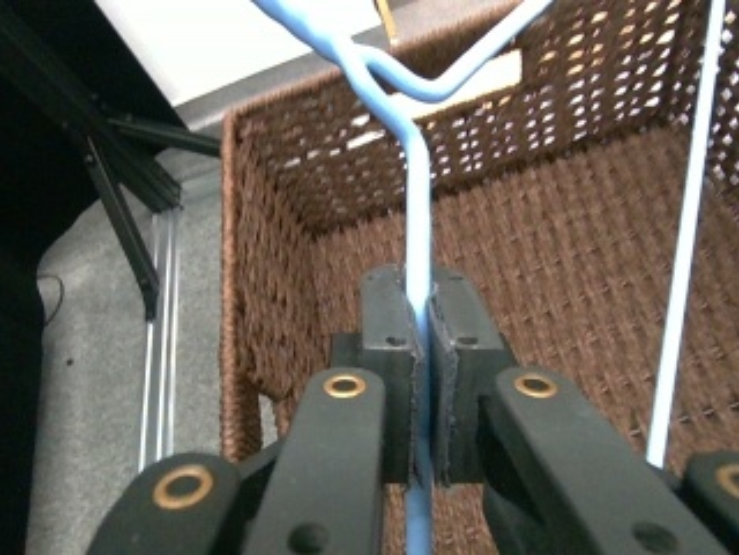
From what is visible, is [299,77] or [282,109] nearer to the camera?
[282,109]

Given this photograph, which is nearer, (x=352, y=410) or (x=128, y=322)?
(x=352, y=410)

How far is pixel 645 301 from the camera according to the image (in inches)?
10.88

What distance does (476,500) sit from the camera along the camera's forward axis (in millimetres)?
254

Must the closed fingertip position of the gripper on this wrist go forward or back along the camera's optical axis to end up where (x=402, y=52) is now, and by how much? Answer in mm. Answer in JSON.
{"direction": "forward", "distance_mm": 148}

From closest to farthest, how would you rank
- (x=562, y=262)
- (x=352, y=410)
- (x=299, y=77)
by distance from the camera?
(x=352, y=410) < (x=562, y=262) < (x=299, y=77)

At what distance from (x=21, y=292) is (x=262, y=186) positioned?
1188 millimetres

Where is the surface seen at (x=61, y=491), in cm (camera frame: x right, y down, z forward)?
(-65.4, 45.4, 104.3)

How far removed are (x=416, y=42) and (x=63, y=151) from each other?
1095 millimetres

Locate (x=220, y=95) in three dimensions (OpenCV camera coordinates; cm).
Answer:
(-43.3, -52.8, 144.8)

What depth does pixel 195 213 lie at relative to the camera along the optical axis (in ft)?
4.317

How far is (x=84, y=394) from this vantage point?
1.145 metres

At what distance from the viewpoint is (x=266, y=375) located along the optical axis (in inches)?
8.73

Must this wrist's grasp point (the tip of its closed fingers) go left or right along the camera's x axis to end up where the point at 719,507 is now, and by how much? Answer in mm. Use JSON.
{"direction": "right", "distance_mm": 30}

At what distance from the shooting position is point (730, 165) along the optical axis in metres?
0.277

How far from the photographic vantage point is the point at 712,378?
0.249 meters

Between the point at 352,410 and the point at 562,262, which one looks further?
the point at 562,262

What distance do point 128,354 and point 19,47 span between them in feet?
2.159

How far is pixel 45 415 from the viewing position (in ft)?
3.773

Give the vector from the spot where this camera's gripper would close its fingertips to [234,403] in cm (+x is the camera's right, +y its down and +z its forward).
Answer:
(-5.9, 4.0, 7.5)

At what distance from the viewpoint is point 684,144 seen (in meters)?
0.312

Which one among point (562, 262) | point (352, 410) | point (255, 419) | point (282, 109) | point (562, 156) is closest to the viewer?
point (352, 410)

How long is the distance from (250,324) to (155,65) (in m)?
1.365

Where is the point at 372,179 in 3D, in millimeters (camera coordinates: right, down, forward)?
(2, -64, 328)

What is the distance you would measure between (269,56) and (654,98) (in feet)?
4.113

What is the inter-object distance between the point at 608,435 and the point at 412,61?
9.60 inches

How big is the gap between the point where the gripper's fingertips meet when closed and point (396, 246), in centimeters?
22.5
